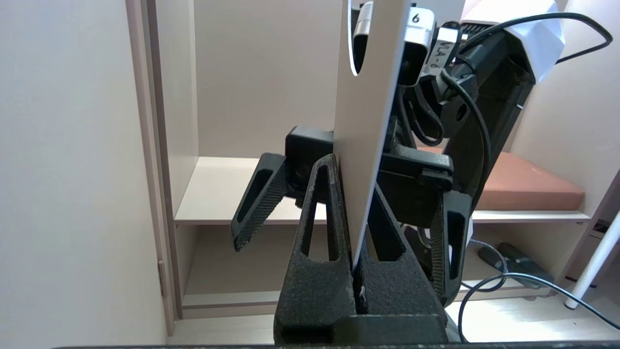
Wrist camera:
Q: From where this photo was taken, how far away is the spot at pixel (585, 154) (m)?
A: Maybe 1.227 meters.
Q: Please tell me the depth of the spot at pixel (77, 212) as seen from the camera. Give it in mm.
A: Roughly 442 millimeters from the viewpoint.
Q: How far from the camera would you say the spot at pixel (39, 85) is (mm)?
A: Its depth is about 363 millimeters.
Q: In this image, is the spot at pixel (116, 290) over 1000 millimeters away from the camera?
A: No.
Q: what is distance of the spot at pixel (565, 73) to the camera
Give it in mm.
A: Roughly 1310 millimeters from the viewpoint.
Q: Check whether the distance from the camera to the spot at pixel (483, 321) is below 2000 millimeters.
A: Yes.
